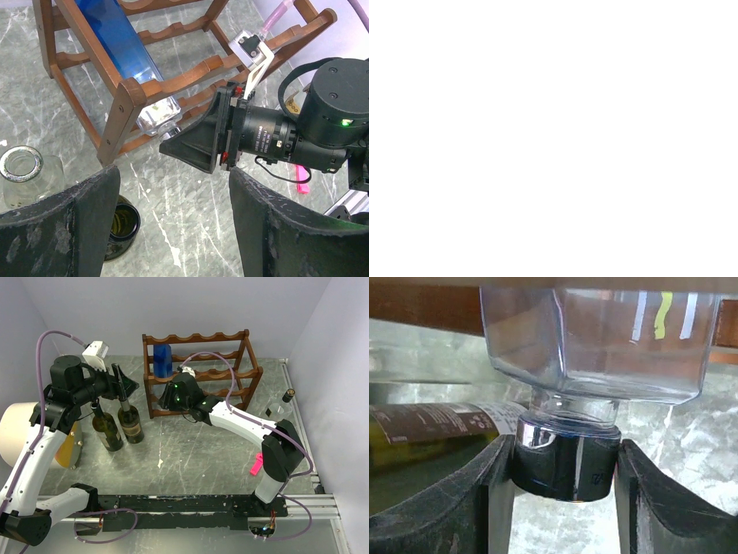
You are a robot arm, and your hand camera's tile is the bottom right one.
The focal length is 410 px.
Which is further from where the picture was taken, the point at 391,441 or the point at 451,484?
the point at 391,441

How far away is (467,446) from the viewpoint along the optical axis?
0.251 metres

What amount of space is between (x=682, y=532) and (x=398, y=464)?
180mm

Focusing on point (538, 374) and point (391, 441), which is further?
point (391, 441)

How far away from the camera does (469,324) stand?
15.7 cm

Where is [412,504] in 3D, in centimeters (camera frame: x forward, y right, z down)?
(9.1, -3.0, 1.9)

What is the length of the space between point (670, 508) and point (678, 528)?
1.4cm

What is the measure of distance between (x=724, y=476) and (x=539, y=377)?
19.8 centimetres

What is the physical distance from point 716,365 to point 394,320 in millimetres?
210

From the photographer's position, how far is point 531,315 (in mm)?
113

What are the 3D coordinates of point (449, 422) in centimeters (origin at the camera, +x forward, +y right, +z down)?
(24.7, -6.1, 0.4)

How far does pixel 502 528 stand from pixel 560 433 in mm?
38

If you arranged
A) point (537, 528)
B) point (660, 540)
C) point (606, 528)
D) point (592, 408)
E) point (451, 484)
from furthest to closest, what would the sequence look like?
point (537, 528), point (606, 528), point (592, 408), point (451, 484), point (660, 540)

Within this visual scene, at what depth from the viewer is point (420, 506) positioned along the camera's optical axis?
9.0 centimetres

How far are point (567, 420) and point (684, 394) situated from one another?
37 millimetres

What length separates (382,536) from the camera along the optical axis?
0.207 ft

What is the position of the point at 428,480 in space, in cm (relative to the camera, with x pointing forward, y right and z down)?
(22.8, -6.7, 3.5)

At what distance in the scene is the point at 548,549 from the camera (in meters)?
0.358

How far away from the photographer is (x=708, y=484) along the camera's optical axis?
0.278 meters

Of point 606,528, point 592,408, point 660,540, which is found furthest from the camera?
point 606,528

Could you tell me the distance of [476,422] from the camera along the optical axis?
263 mm

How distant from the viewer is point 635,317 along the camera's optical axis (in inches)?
4.18
